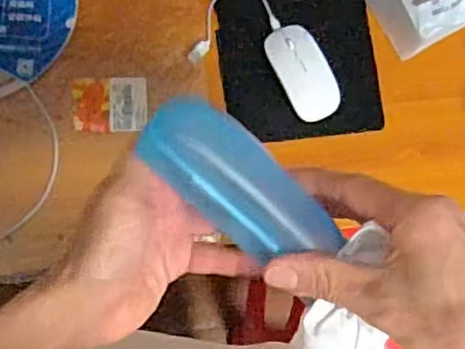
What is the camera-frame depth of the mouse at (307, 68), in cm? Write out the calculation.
Opposite edges: (279, 26), (327, 118)
Actual size parallel to the image plane ≈ 11.6 cm
Size in pixels = √((327 - 279)² + (118 - 26)²) = 104 px
Focal length ≈ 610 px
Distance = focal length · actual size / size in pixels = 610 · 11.6 / 104 = 68.0 cm
